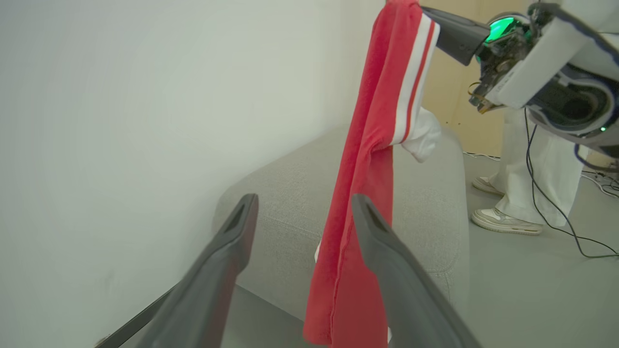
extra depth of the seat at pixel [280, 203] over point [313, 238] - 2.6in
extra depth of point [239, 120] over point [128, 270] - 7.0in
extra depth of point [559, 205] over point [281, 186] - 9.2in
